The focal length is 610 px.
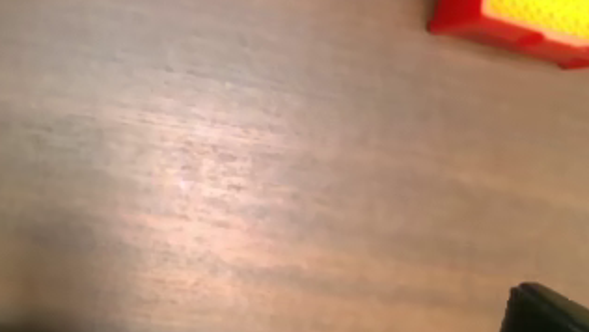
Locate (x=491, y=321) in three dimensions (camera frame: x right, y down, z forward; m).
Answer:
(0.132, 0.105, 0.456)

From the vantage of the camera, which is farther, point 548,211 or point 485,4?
point 548,211

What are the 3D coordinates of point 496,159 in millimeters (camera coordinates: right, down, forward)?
(140, -6, 455)

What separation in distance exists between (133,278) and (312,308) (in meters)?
0.118

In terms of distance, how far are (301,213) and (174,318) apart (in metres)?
0.103

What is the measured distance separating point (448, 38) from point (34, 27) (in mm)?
280

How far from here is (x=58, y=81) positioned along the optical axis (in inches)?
13.42

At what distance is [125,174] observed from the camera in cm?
35.8

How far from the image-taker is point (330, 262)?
1.345 ft

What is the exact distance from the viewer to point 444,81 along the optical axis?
43.9cm

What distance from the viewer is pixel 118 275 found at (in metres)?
0.359

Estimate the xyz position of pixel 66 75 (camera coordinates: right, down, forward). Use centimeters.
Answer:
(-13.6, -5.3, 34.2)

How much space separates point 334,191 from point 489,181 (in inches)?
4.64

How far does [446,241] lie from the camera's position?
0.442 m

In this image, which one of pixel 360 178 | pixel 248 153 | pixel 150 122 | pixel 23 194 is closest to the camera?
pixel 23 194

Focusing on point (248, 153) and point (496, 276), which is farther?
point (496, 276)

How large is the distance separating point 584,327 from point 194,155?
307 millimetres

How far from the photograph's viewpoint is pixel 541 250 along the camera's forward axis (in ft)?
1.543

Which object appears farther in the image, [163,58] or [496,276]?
[496,276]

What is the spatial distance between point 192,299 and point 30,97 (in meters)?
0.157

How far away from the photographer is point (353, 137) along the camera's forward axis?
41.4 cm

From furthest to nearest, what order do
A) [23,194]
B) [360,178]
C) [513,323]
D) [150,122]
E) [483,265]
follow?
[483,265]
[360,178]
[150,122]
[23,194]
[513,323]

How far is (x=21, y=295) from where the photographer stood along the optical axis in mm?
338
